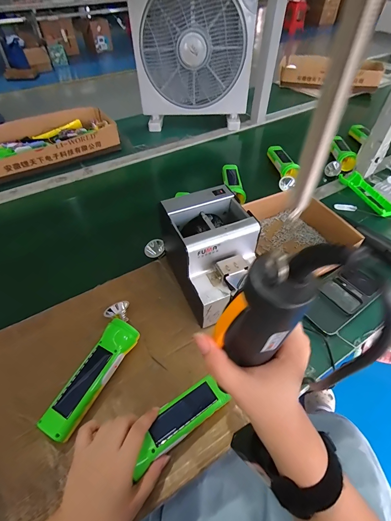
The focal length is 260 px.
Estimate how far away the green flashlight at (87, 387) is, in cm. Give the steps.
Edge pixels: (129, 324), (48, 437)
Physical size ~ 19.8 cm
Size in pixels = sqrt((129 - 48)**2 + (437 - 324)**2) = 139 px
Distance from the camera = focal length * physical size / size in pixels = 260 * 19.8 / 139 = 37.0 cm
